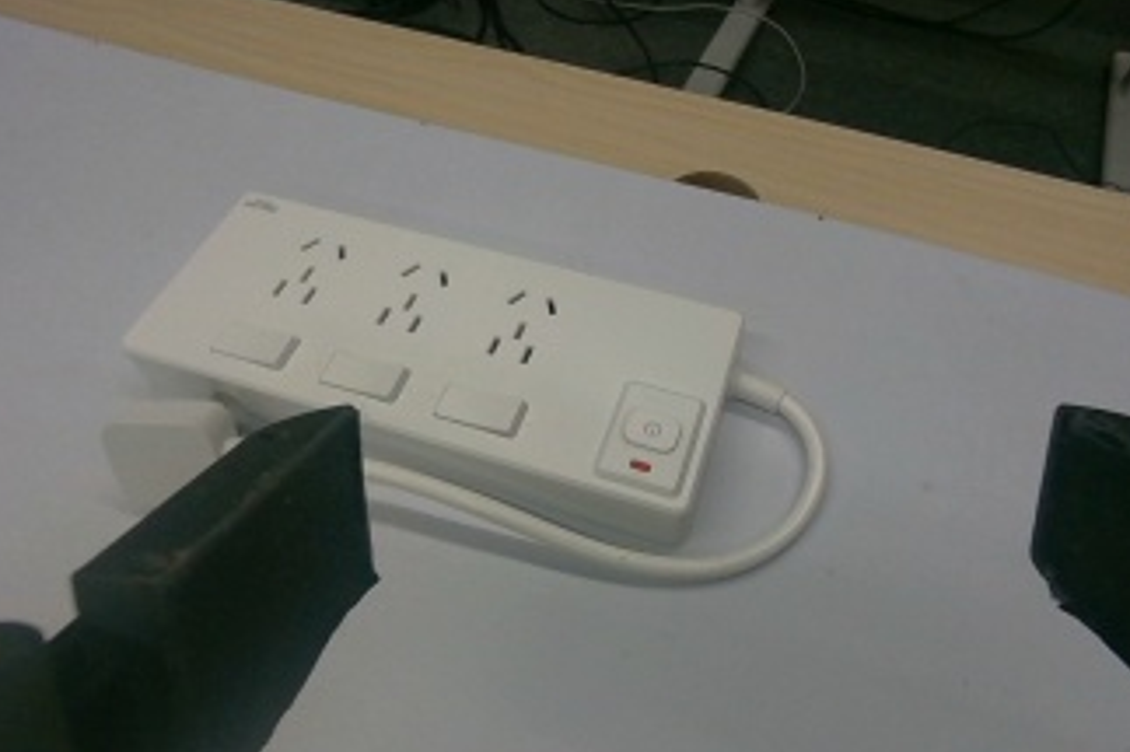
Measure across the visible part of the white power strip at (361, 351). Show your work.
Real span ~ 21.1 cm
Edge pixels: (158, 300), (708, 440)
Span in the image = sqrt((708 - 158)**2 + (440 - 300)**2) = 568 px
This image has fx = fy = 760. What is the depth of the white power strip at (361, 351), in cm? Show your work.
Distance = focal length * real span / span in the image = 760 * 21.1 / 568 = 28.2 cm
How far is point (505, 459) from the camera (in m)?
0.25
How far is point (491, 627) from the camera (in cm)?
24.4
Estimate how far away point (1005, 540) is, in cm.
26.3
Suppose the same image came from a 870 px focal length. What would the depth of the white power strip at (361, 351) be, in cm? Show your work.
Distance = focal length * real span / span in the image = 870 * 21.1 / 568 = 32.3 cm
